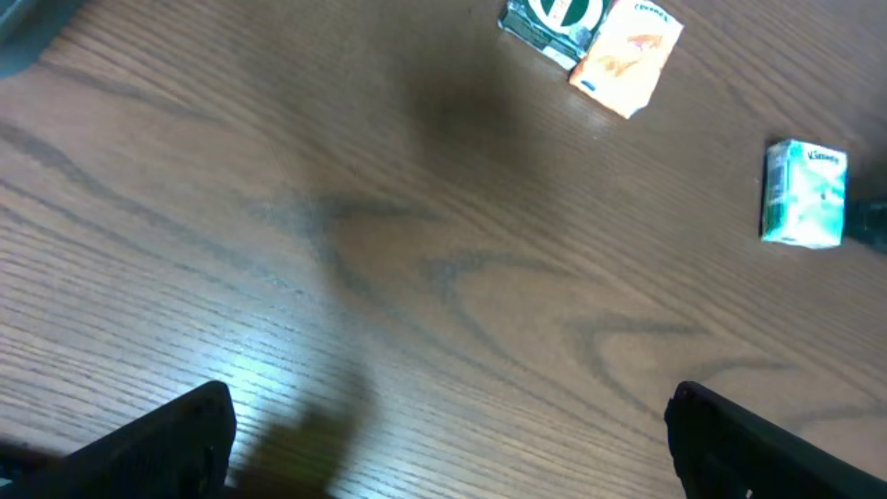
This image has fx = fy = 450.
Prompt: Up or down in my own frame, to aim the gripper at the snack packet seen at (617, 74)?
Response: up

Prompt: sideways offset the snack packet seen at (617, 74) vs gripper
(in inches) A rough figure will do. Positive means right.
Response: +4

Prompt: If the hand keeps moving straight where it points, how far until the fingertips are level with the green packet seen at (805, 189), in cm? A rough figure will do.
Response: 25

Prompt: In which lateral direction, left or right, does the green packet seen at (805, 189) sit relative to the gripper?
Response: right

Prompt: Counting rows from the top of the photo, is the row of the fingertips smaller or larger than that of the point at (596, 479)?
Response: smaller

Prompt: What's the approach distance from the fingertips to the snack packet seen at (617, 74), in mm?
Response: 248

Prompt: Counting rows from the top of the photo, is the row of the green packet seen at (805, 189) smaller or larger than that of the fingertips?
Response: smaller

